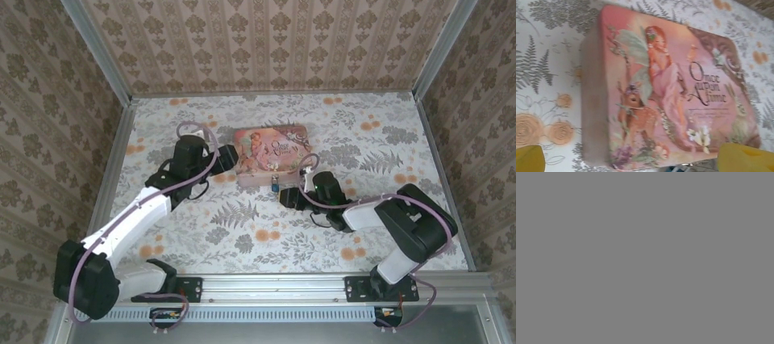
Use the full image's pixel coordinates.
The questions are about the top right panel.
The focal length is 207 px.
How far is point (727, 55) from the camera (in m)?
0.32
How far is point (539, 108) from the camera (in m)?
0.24
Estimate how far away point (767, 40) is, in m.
0.61
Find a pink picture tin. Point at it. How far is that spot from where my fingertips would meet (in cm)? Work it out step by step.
Where the fingertips would meet: at (631, 153), depth: about 9.4 cm
Pink picture tin: at (668, 83), depth: about 24.2 cm
Ahead = object depth - fingertip depth = 24.2 - 9.4 = 14.8 cm
Right of the fingertips: about 4.6 cm
Down from the fingertips: about -2.8 cm
Distance = sqrt(ahead^2 + right^2 + down^2) = sqrt(14.8^2 + 4.6^2 + (-2.8)^2) = 15.7 cm
